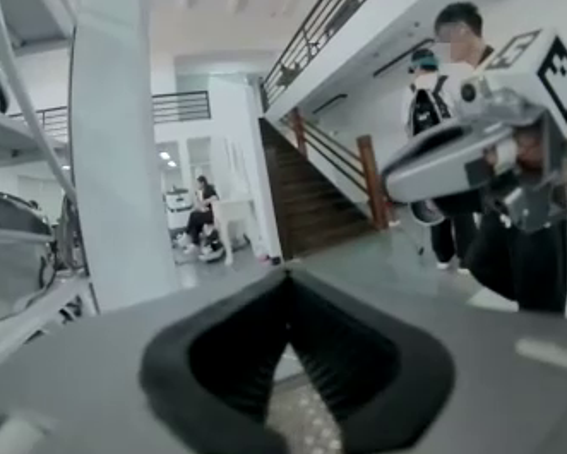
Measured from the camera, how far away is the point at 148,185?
0.720 meters

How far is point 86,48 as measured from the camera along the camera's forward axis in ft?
1.867

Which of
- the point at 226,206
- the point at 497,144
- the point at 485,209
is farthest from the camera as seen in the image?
the point at 226,206

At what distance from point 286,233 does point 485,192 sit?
11.174 ft

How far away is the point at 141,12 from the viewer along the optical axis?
61.6 cm

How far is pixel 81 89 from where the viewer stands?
0.592 meters

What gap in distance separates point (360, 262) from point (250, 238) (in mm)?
1705

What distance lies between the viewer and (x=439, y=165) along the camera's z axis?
168mm

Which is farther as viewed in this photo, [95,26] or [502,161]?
[95,26]

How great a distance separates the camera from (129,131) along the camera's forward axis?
0.673 meters

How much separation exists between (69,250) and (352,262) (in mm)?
2859

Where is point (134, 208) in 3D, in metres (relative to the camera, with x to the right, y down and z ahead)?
(-0.441, -0.036, 0.713)

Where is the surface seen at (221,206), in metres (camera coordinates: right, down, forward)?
(-0.877, -0.272, 3.664)

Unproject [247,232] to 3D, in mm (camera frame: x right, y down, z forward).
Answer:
(-560, 91, 4125)

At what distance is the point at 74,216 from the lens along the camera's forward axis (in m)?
0.741

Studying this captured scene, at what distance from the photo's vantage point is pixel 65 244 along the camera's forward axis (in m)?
0.732

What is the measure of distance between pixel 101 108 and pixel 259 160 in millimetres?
2740

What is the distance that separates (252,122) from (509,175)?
3.362 m

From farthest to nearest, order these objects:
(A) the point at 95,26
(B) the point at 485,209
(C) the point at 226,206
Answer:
1. (C) the point at 226,206
2. (A) the point at 95,26
3. (B) the point at 485,209

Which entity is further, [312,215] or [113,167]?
[312,215]

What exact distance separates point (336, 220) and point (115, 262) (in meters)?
3.815

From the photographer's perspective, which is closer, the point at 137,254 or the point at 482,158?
the point at 482,158

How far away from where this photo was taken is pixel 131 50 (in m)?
0.625
